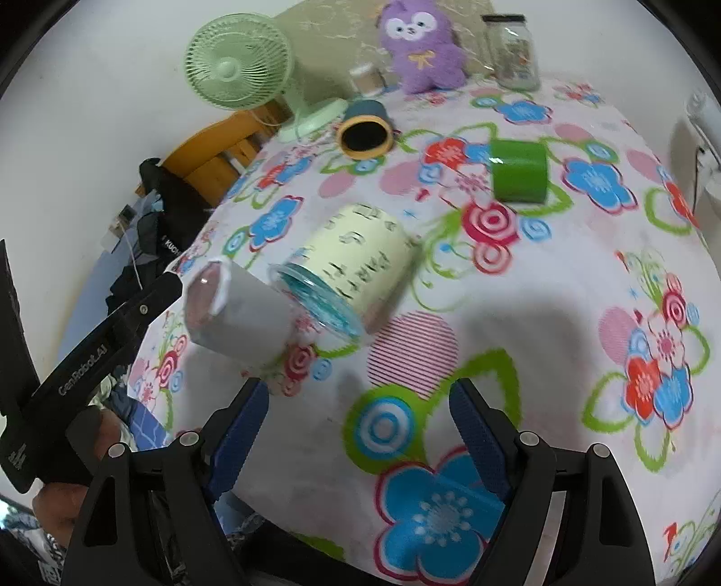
Query: Kindly provide the distance between the spot at (479, 506) and the green cup near (518, 169). In centimetres, please.
Result: 21.9 cm
Query: Say the depth of the spot at (335, 249). In centimetres, please.
Result: 15.2 cm
Query: How far is the spot at (348, 537) from me, looking through this camera, in centimetres?
Result: 12.6 cm
Query: The dark teal cup near (365, 128) to the pale yellow cup near (356, 265), how far, in centimetres?
Result: 28.4 cm
Query: Tell me the distance from the camera to the spot at (229, 355). In centimetres, please.
Result: 18.9 cm
